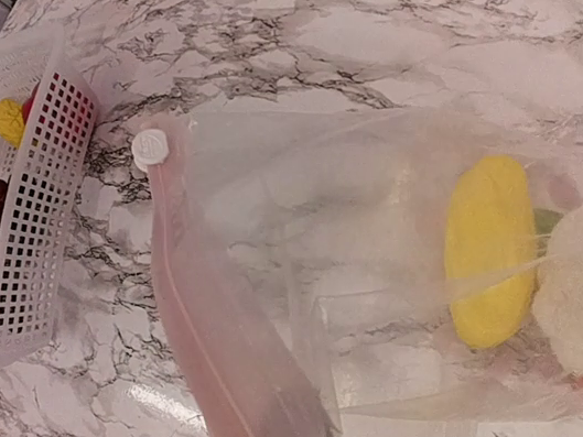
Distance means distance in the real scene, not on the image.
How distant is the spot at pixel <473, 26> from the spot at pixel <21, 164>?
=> 15.4 inches
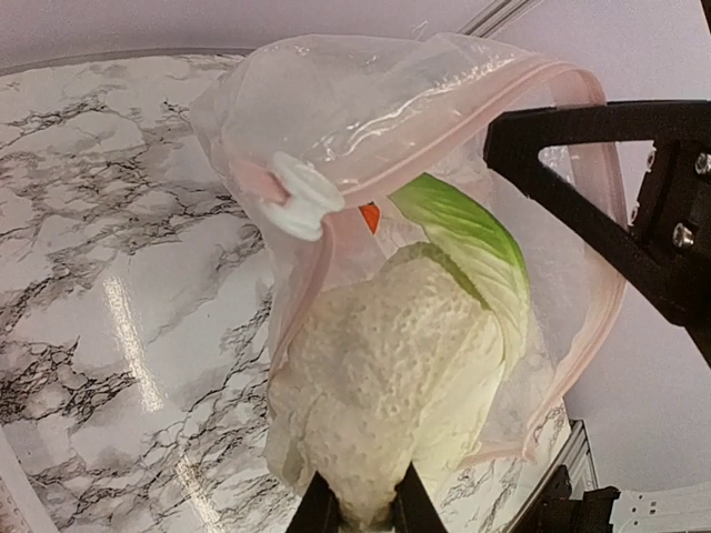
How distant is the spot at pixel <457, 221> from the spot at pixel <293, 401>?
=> 2.6 inches
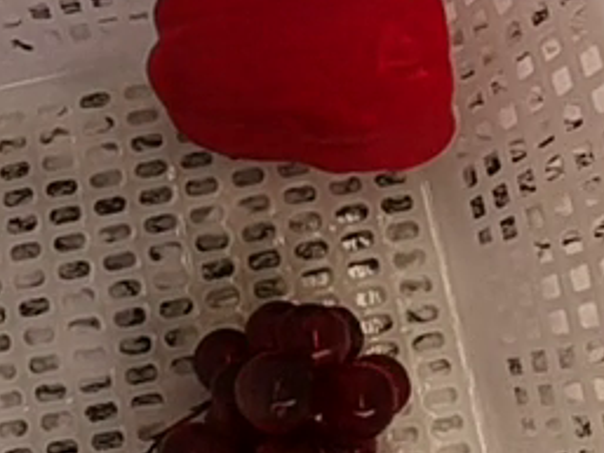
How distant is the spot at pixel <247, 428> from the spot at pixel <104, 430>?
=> 2.8 inches
